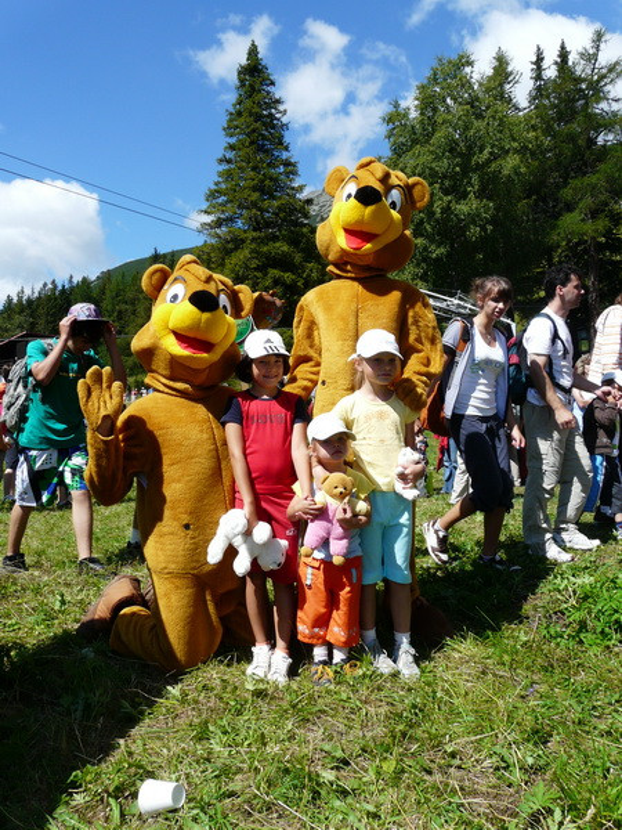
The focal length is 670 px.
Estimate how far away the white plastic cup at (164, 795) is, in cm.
232.6
